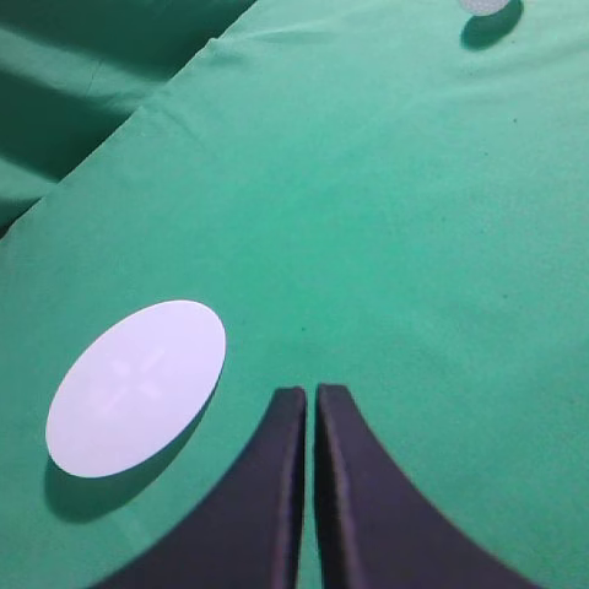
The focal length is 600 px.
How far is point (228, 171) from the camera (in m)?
0.468
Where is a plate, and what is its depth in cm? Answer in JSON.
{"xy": [135, 384], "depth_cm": 34.9}
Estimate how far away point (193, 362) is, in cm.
33.9
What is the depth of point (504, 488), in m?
0.206
